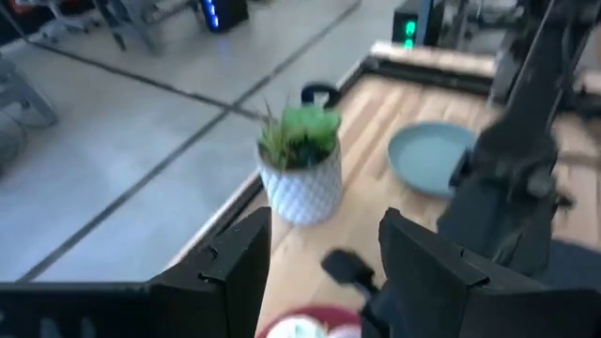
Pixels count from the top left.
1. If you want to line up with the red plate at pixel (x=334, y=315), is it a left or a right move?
right
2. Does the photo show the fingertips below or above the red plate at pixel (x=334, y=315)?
above
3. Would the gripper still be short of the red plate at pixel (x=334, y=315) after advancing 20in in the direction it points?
nope
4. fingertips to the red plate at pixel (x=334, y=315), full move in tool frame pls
1.2in right, then 10.0in down, then 8.2in forward
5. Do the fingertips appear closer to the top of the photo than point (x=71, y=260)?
yep
